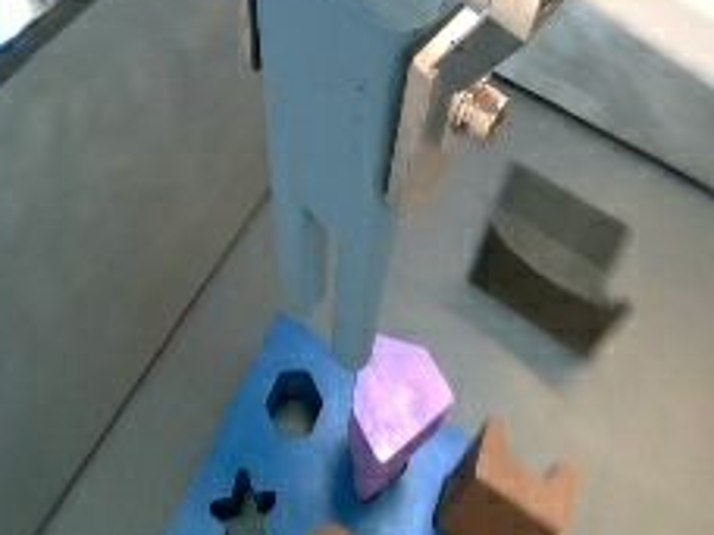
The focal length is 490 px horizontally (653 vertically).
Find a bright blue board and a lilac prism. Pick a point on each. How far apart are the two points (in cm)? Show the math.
Bright blue board: pixel (308, 477), depth ≈ 34.9 cm
Lilac prism: pixel (402, 398), depth ≈ 27.2 cm
Gap in the image plane ≈ 8.3 cm
Depth gap = 34.9 - 27.2 = 7.7 cm
Total distance = sqrt(gap in the image plane^2 + depth gap^2) = sqrt(8.3^2 + 7.7^2) = 11.3 cm
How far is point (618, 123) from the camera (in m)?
0.558
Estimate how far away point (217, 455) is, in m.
0.355
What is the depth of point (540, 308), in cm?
44.2
